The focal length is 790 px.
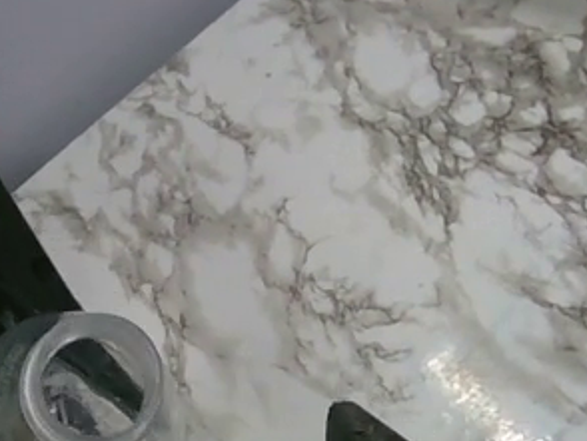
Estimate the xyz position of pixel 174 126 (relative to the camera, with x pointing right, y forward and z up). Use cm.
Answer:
(-10.9, 72.1, 8.5)

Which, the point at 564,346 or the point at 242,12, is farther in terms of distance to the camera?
the point at 242,12

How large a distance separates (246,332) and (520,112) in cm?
24.1

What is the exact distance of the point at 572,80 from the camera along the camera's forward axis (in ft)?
1.877

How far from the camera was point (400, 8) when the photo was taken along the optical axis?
683 mm

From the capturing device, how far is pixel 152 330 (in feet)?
1.958

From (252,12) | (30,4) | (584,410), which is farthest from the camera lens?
(252,12)

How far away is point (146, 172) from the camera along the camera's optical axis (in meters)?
0.702

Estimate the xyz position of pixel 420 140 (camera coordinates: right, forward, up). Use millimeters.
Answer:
(89, 596, 56)

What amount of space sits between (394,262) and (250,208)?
13.6 centimetres

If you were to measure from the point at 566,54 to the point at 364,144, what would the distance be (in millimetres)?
148

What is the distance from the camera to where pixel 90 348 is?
170 mm

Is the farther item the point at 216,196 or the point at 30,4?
the point at 30,4

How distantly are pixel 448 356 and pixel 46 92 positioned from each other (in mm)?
483

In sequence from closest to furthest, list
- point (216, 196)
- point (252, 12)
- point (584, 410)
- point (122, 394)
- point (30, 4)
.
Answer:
point (122, 394) → point (584, 410) → point (216, 196) → point (30, 4) → point (252, 12)

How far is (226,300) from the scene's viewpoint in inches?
23.03

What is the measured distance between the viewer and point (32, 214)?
740mm

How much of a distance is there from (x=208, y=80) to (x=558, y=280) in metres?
0.378

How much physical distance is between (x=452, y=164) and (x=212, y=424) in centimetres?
24.5

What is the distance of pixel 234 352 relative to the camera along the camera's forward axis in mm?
555

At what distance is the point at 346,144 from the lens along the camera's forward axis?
62.3 cm

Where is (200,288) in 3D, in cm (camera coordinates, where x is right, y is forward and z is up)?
(-7.2, 60.1, -5.2)
